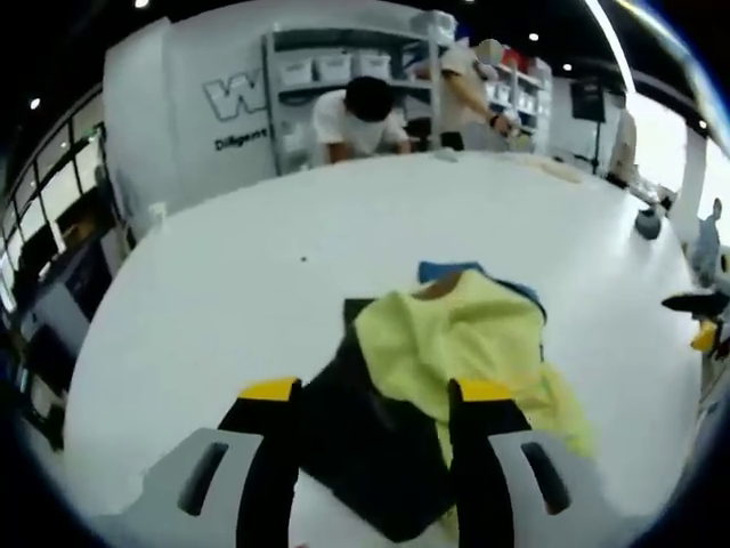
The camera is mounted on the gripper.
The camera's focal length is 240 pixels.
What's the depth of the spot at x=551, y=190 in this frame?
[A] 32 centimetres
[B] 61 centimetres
B

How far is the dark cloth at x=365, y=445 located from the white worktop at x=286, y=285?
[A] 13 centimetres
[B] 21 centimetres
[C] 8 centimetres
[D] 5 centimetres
B

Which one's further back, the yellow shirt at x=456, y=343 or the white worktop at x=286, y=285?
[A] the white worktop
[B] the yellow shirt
A

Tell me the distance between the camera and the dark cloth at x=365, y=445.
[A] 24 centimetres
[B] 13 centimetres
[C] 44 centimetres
B

